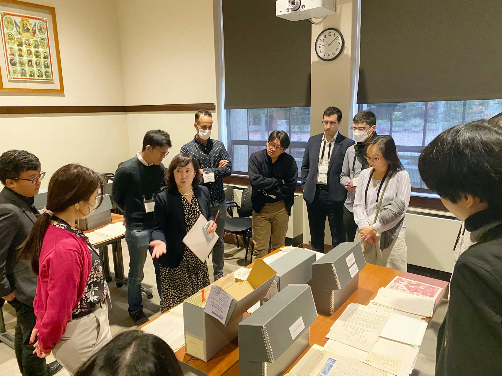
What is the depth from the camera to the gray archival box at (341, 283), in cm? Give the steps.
Edge pixels: (361, 247), (313, 298)
Real size across the line of sight ≈ 33.7 cm
Size in pixels = sqrt((361 - 313)^2 + (298 - 247)^2) = 70 px
Focal length ≈ 340 px
Depth = focal length * real size / size in pixels = 340 * 33.7 / 70 = 163.7 cm
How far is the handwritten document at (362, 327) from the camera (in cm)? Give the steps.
Edge pixels: (333, 323), (378, 338)
Real size across the line of sight ≈ 21.1 cm
Size in pixels = sqrt((378 - 333)^2 + (338 - 323)^2) = 47 px
Depth = focal length * real size / size in pixels = 340 * 21.1 / 47 = 152.6 cm
